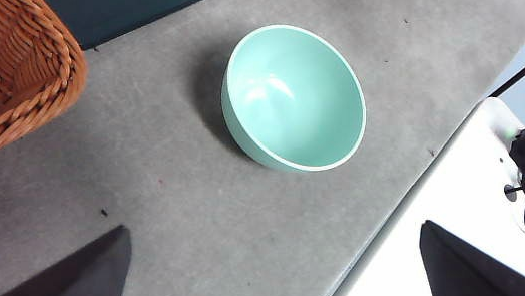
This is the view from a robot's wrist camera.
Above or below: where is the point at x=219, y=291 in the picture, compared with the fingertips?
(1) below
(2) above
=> 1
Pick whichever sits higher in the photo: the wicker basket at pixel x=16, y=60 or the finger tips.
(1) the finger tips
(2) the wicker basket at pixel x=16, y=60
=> 2
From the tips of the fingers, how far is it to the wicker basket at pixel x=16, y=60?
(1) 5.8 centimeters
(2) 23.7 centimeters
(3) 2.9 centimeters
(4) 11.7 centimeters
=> 2
